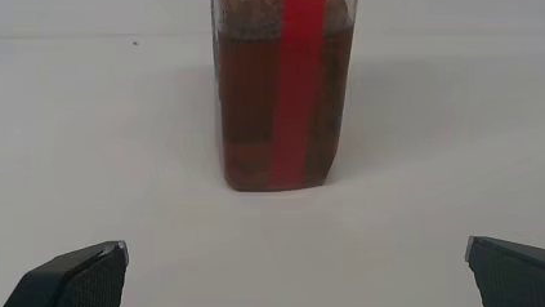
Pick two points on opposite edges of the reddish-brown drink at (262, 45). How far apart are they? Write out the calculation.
True size ~ 4.3 cm
Endpoints: (213, 45), (351, 45)
Size in the image = 351 - 213 = 138 px
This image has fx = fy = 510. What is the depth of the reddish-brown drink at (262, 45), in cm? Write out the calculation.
Distance = focal length * true size / size in the image = 510 * 4.3 / 138 = 15.9 cm
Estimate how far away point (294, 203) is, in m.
0.178
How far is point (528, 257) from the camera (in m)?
0.084
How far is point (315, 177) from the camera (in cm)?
18.2
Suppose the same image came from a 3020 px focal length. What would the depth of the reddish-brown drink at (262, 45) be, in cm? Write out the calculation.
Distance = focal length * true size / size in the image = 3020 * 4.3 / 138 = 94.1 cm
